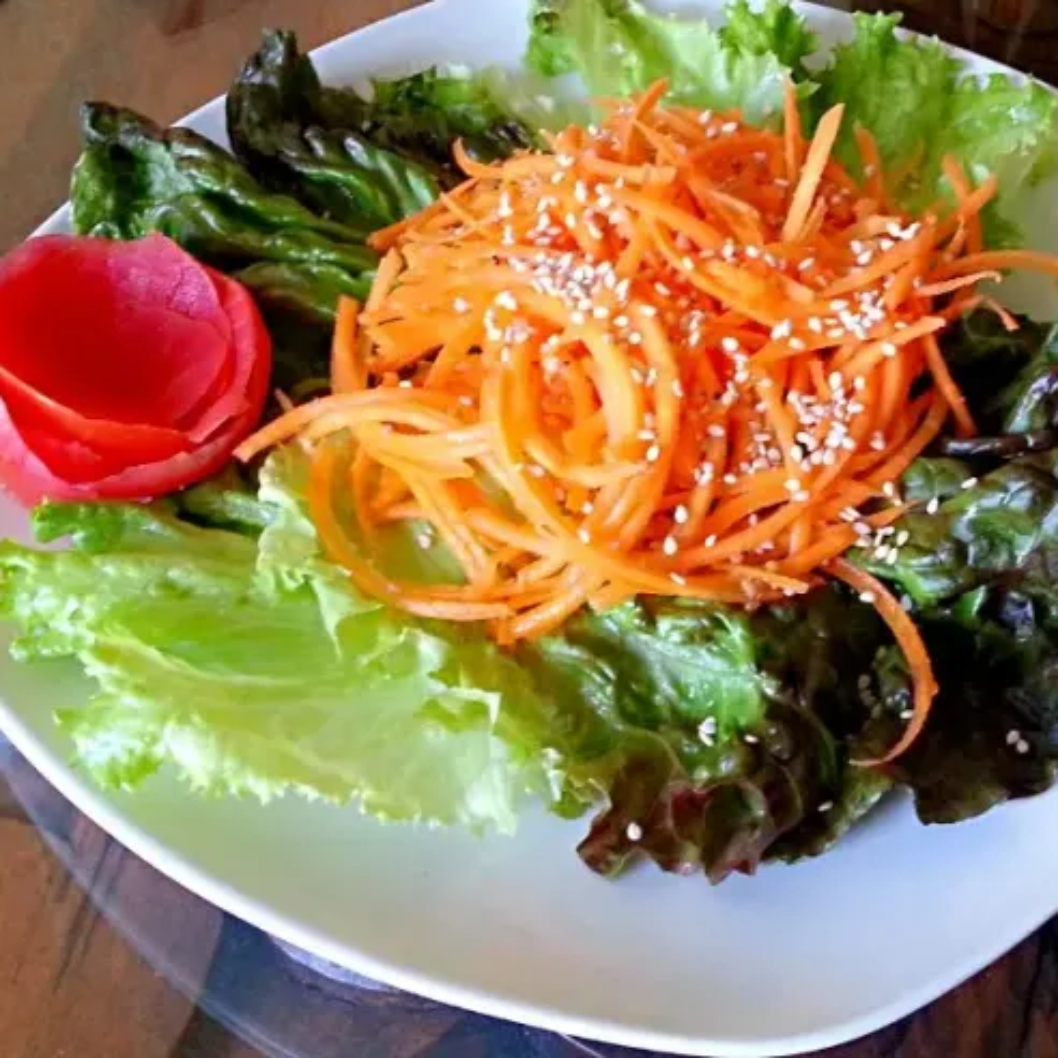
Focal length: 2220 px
Q1. Estimate the camera's range to the red tomato garnish at (102, 366).
A1. Roughly 15.5 inches.

Q2. What's the length of the vector from the salad at (594, 439) to the green lettuce leaf at (263, 669)?
A2. Roughly 2.6 inches.

